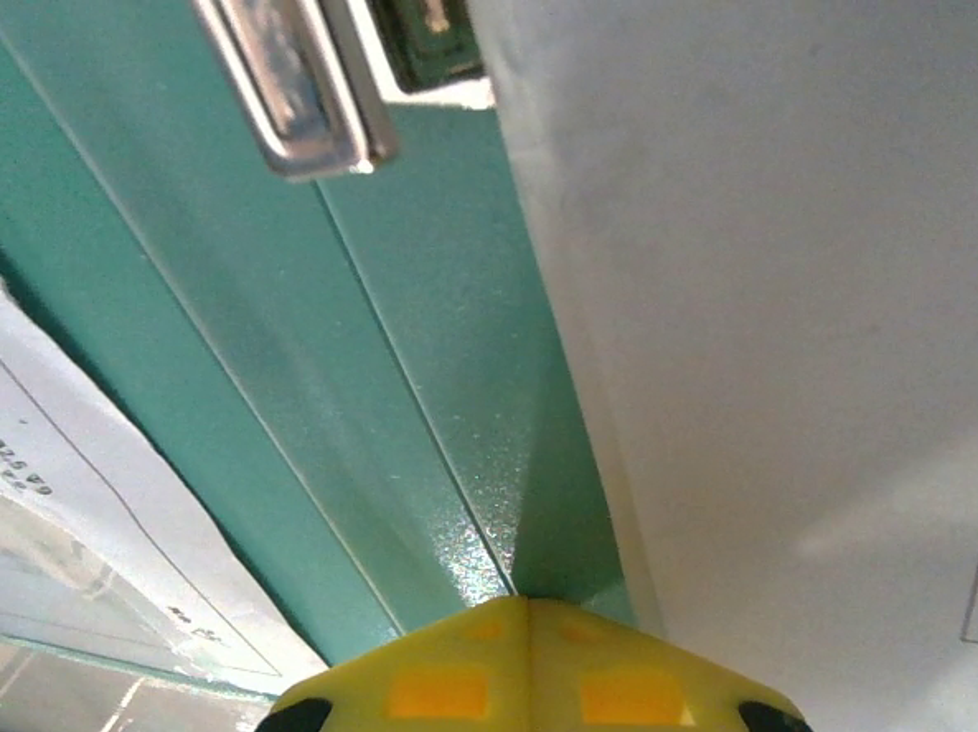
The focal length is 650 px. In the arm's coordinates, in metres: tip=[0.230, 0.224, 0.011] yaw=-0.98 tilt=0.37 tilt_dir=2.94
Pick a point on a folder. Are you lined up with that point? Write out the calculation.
Folder: at (413, 412)
Spot straight below the gripper: (534, 627)
Error right in the image ≈ -0.012 m
Error up in the image ≈ 0.041 m
Image right, in the arm's axes = (cos(yaw), sin(yaw)) = (cos(-0.98), sin(-0.98)) = (0.557, -0.830)
Image up, in the arm's axes = (-sin(yaw), cos(yaw)) = (0.830, 0.557)
Move = error right × image right + error up × image up = -0.012 × (0.557, -0.830) + 0.041 × (0.830, 0.557) = (0.027, 0.033) m
Target = tip + move = (0.230, 0.224) + (0.027, 0.033) = (0.257, 0.257) m
Length of the move = √(0.027² + 0.033²) = 0.043 m
Lined up (within 0.02 m)? 0.043 ≥ 0.02, so no
